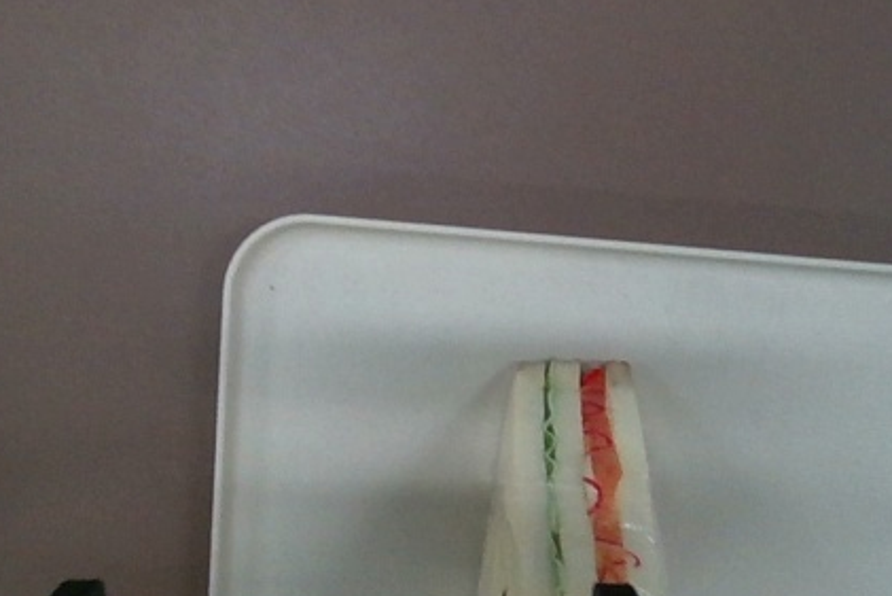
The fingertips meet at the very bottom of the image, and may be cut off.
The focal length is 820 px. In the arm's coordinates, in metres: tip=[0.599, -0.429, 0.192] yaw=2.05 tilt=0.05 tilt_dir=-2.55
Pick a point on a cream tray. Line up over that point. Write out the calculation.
Cream tray: at (350, 448)
Where the gripper would land: (388, 404)
Gap right in the picture: about -0.017 m
Gap up in the picture: about -0.019 m
Picture right, in the arm's axes = (cos(yaw), sin(yaw)) = (cos(2.05), sin(2.05)) = (-0.461, 0.887)
Picture up, in the arm's axes = (-sin(yaw), cos(yaw)) = (-0.887, -0.461)
Move = gap right * picture right + gap up * picture up = -0.017 * (-0.461, 0.887) + (-0.019) * (-0.887, -0.461) = (0.025, -0.006) m
Target = tip + move = (0.599, -0.429) + (0.025, -0.006) = (0.624, -0.435) m
Length of the move = sqrt(0.025^2 + (-0.006)^2) = 0.026 m
Lined up to begin with (within 0.02 m)? 0.026 >= 0.02, so no
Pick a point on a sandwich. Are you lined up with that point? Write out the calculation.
Sandwich: at (564, 533)
Where the gripper would land: (388, 404)
Gap right in the picture: about 0.063 m
Gap up in the picture: about -0.034 m
Picture right, in the arm's axes = (cos(yaw), sin(yaw)) = (cos(2.05), sin(2.05)) = (-0.461, 0.887)
Picture up, in the arm's axes = (-sin(yaw), cos(yaw)) = (-0.887, -0.461)
Move = gap right * picture right + gap up * picture up = 0.063 * (-0.461, 0.887) + (-0.034) * (-0.887, -0.461) = (0.001, 0.072) m
Target = tip + move = (0.599, -0.429) + (0.001, 0.072) = (0.600, -0.357) m
Length of the move = sqrt(0.001^2 + 0.072^2) = 0.072 m
Lined up (within 0.02 m)? 0.072 >= 0.02, so no
